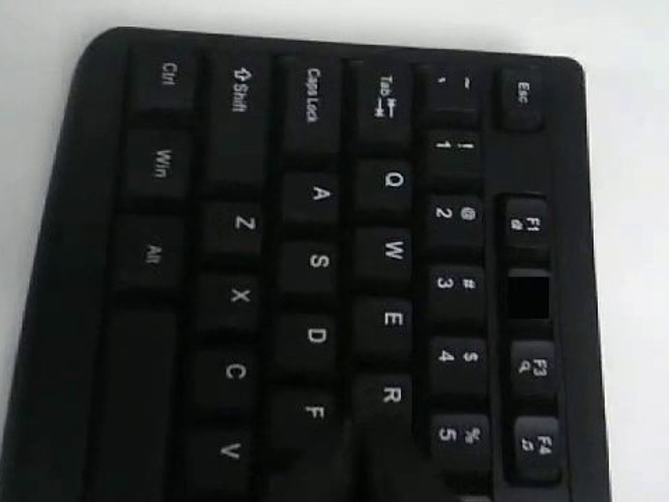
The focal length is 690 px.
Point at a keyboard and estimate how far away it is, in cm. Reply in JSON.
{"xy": [300, 238], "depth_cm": 17.4}
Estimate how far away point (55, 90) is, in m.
0.19
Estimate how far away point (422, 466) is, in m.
0.10
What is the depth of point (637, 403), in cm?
19.6
